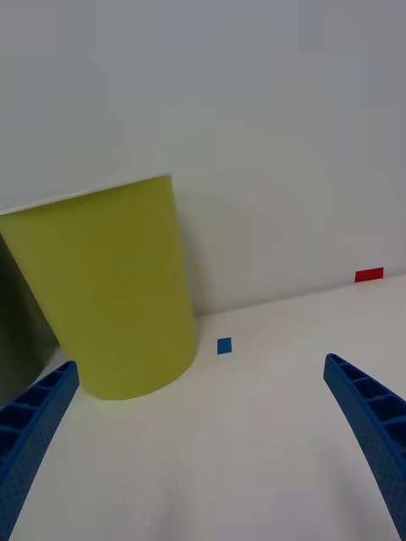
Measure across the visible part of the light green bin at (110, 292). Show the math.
Physical span ≈ 16.5 cm
Edge pixels: (43, 312), (186, 277)
Apparent span = √((186 - 43)² + (312 - 277)²) = 147 px
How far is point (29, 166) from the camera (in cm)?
45.6
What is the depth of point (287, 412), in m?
0.306
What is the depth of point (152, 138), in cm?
44.7
